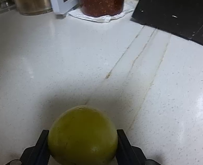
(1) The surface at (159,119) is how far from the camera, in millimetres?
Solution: 141 mm
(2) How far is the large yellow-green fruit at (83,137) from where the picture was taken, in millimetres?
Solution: 86 mm
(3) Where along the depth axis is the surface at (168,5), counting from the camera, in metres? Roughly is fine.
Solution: 0.21 m
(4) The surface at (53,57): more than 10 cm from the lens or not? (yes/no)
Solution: yes
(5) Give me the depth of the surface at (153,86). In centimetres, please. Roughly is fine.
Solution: 17 cm
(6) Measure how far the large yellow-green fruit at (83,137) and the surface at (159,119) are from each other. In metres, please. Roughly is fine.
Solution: 0.09 m
